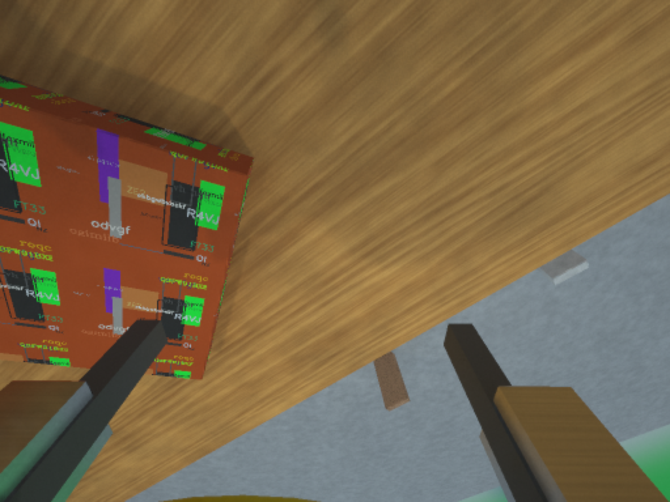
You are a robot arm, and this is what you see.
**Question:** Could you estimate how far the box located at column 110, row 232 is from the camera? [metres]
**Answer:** The box located at column 110, row 232 sits about 0.142m away.

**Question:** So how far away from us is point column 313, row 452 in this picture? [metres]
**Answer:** Maybe 2.262m.

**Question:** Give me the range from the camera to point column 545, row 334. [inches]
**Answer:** Close to 67.9in.

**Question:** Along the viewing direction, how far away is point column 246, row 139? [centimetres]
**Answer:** Maybe 15.3cm.

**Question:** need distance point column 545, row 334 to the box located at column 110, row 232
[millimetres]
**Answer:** It comes to 2161mm.

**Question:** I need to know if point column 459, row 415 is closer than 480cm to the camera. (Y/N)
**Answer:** Y

